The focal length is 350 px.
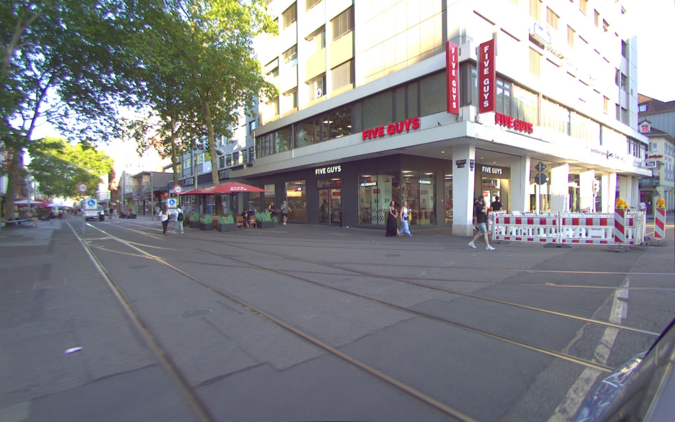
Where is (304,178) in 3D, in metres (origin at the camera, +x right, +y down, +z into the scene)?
(-2.03, -2.02, 25.42)

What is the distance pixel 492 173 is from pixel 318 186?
12.1 meters

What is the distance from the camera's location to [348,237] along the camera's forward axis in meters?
15.5

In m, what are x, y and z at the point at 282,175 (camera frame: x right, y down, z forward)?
(-4.02, -2.41, 27.94)

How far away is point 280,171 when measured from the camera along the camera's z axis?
28.1m

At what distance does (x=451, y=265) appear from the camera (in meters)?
8.36

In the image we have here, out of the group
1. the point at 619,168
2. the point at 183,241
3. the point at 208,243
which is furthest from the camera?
the point at 619,168

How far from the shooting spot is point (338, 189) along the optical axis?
88.9ft

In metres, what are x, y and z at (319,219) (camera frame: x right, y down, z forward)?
(-1.07, 0.97, 26.79)

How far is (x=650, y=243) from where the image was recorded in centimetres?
1205

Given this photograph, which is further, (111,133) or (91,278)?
(111,133)

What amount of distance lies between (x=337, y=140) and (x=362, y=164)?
2266mm

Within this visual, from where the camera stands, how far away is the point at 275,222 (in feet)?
90.1

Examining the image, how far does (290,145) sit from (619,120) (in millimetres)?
26530

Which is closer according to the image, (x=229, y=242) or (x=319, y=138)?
(x=229, y=242)

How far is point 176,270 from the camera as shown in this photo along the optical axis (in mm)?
8424

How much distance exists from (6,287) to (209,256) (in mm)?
4590

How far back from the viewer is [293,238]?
50.9 ft

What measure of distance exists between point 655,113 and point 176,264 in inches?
2909

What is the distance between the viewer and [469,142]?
51.6 feet

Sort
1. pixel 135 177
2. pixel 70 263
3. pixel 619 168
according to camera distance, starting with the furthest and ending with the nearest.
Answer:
pixel 135 177 → pixel 619 168 → pixel 70 263

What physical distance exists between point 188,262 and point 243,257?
1.51m
